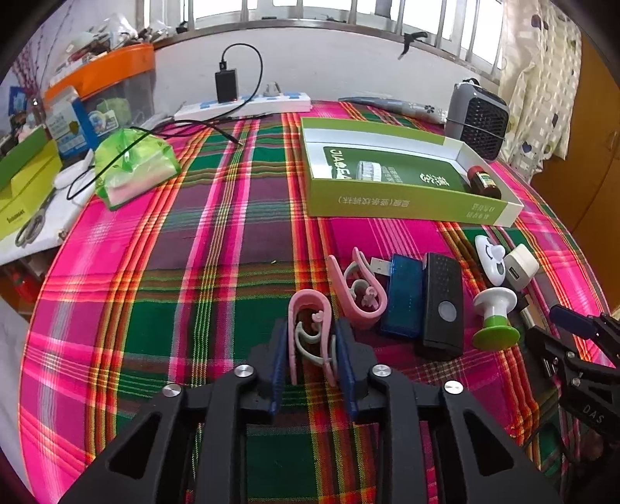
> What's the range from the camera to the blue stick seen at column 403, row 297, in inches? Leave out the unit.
5.0
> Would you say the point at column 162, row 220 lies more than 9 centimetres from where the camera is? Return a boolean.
True
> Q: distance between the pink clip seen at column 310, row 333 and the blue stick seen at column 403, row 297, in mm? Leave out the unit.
56
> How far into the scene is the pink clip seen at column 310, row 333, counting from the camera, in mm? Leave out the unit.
125
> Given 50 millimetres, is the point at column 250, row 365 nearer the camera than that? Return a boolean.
False
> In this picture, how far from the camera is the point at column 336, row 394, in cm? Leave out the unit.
10.5
